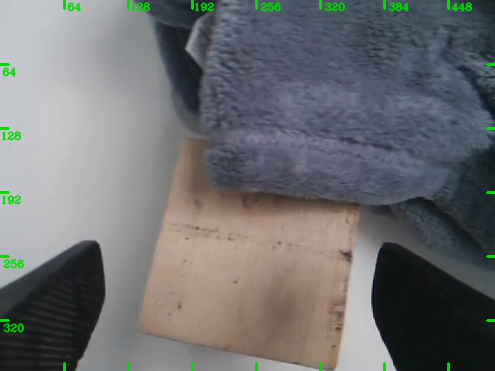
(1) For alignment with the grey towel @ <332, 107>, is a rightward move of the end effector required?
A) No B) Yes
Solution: B)
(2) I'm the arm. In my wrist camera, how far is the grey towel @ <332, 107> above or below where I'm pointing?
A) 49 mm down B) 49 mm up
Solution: B)
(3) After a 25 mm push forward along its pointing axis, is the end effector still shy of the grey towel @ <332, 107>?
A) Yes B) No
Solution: A)
